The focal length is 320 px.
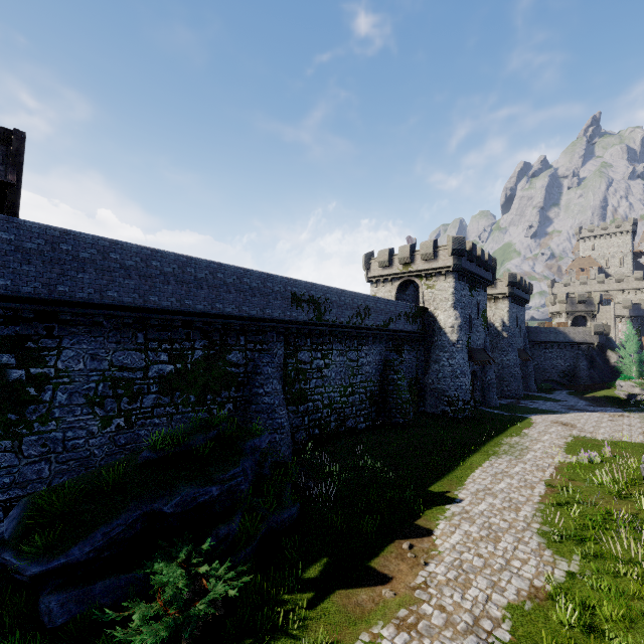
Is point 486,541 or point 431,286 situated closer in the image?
point 486,541

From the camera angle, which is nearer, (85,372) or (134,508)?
(134,508)

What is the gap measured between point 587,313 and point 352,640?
71.5m

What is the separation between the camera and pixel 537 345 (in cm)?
5697

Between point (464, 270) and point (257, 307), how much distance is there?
23150 mm

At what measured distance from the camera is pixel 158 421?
46.4 ft

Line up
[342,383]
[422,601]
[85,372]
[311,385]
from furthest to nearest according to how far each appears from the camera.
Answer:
1. [342,383]
2. [311,385]
3. [85,372]
4. [422,601]

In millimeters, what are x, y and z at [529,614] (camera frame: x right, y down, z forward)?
(5052, 7106, 7828)

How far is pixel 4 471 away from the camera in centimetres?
1063

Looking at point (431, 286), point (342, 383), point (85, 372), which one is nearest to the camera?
point (85, 372)

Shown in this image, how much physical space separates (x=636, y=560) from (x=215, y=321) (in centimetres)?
1718

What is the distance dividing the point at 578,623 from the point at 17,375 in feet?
56.9

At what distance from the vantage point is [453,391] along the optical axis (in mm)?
29828

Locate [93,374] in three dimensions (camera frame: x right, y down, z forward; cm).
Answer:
(-885, 204, 1245)

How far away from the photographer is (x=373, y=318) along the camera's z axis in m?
25.5

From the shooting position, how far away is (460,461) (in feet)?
58.2

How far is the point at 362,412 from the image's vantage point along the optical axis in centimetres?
2503

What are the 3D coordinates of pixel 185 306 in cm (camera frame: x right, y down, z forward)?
(-619, -71, 1461)

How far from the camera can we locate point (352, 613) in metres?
7.82

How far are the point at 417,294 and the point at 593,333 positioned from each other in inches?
1419

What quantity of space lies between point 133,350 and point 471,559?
1422cm

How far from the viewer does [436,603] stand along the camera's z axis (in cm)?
794

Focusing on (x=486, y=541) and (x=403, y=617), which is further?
(x=486, y=541)
